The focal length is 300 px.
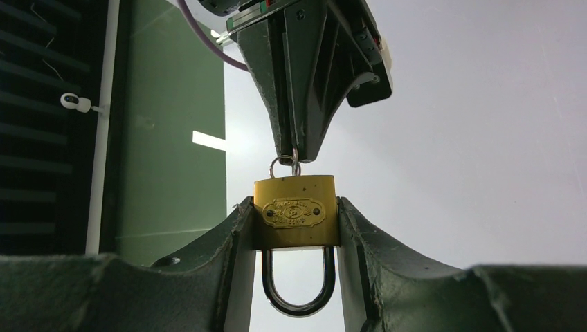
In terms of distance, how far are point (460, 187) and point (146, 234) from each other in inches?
105.45

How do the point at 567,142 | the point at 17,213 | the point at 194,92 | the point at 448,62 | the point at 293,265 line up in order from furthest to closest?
the point at 17,213 > the point at 194,92 > the point at 293,265 > the point at 448,62 > the point at 567,142

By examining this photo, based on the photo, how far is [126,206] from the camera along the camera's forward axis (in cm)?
283.8

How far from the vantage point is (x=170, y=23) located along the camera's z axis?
9.255 feet

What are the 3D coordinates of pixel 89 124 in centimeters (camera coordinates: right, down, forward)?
(-222.4, -43.9, 315.3)

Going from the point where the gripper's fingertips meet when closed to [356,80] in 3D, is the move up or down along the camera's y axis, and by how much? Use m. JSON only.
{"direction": "up", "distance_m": 0.078}

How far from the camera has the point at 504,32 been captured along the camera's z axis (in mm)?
616

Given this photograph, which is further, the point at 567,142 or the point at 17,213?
the point at 17,213

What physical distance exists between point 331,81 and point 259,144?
2.354 ft

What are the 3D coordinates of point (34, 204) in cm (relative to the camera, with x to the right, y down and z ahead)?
(-264.5, 38.5, 296.7)

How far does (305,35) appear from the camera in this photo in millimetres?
146

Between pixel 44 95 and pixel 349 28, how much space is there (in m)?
3.93

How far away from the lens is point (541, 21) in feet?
1.92

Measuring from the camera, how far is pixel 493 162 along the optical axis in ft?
1.96

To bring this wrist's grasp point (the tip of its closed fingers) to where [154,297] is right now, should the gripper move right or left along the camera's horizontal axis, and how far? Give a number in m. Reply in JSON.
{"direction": "left", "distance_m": 0.017}

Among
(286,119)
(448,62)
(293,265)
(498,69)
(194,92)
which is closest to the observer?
(286,119)

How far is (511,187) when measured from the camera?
578 millimetres

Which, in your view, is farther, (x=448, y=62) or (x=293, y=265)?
(x=293, y=265)

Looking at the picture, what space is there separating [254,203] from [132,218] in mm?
3078

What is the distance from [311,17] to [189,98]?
103.21 inches

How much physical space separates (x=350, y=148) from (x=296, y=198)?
644 millimetres

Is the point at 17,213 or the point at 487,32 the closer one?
the point at 487,32

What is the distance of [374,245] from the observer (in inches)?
3.43

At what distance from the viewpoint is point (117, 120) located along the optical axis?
122.11 inches

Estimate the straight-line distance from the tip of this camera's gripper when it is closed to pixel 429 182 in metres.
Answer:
0.58

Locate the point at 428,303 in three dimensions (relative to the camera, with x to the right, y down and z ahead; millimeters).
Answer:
(18, 19, 40)

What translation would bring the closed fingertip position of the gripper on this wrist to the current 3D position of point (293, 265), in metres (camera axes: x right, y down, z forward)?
(-0.014, 0.247, 0.646)
